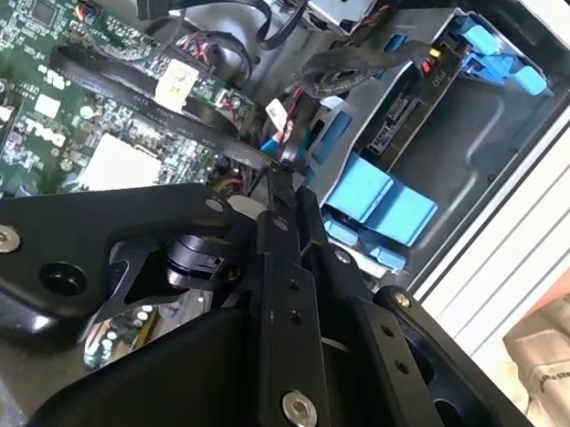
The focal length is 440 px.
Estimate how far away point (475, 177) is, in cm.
22.8
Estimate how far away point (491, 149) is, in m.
0.228
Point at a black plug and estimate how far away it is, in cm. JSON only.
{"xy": [154, 6], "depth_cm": 25.1}
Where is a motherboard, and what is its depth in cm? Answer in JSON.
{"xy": [9, 129], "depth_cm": 28.9}
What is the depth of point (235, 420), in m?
0.066
